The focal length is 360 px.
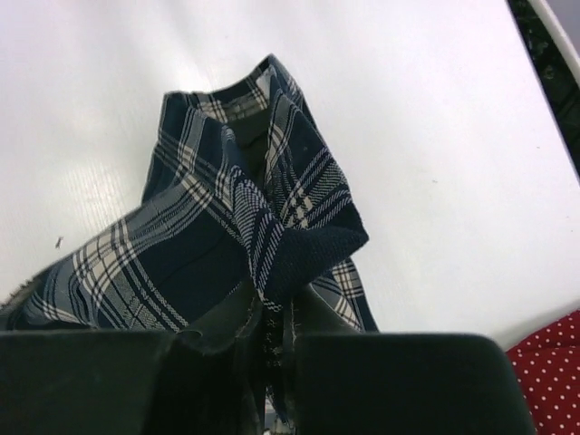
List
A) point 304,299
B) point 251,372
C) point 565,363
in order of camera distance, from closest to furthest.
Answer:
point 251,372
point 304,299
point 565,363

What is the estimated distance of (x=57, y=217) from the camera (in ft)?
1.248

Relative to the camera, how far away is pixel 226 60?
41.9 centimetres

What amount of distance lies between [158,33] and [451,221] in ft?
1.355

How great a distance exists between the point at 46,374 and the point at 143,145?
0.406m

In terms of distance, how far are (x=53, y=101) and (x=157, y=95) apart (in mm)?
112

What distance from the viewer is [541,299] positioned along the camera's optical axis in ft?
1.442

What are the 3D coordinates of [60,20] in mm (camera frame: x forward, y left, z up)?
(401, 262, 226)

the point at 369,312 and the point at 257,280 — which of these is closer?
the point at 257,280

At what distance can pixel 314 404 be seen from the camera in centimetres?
3.0

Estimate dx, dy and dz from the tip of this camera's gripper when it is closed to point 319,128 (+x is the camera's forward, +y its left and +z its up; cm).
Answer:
(27.7, -3.8, 12.8)

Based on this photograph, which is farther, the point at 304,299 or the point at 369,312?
the point at 369,312

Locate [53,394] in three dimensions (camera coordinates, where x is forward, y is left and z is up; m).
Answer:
(0.030, 0.021, -0.015)

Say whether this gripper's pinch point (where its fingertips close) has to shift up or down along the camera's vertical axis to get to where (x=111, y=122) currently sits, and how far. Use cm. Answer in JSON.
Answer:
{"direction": "up", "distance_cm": 12.8}

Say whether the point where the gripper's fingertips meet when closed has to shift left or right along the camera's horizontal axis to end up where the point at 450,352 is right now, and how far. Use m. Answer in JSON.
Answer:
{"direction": "right", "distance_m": 0.020}

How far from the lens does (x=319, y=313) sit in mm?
88

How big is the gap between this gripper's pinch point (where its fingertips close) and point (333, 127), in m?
0.311

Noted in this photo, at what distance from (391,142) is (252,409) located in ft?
1.347

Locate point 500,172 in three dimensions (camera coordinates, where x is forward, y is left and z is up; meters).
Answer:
(0.449, -0.264, 0.060)

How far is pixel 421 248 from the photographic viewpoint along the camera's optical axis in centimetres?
42.6

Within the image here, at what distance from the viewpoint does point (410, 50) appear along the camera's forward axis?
0.449 m

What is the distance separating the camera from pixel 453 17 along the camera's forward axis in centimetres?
46.1

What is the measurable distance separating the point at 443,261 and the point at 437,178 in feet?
0.333

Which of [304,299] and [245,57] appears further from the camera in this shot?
[245,57]

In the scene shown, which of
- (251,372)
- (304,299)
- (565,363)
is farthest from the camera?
(565,363)

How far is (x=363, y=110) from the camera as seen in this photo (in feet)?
1.424

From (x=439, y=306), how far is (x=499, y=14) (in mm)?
392
